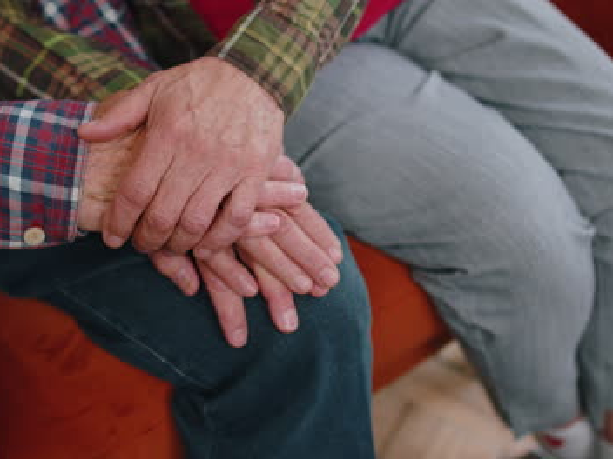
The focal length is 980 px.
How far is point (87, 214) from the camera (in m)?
0.656
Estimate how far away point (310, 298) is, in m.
0.674
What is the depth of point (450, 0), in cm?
85.4
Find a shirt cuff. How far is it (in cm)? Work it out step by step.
Location: (28, 172)
Endpoints: (13, 247), (44, 101)
Apparent size = √((44 - 13)² + (247 - 101)²) = 149 px
Physical size ≈ 9.8 cm
Depth = focal length · physical size / apparent size = 980 · 9.8 / 149 = 64.5 cm
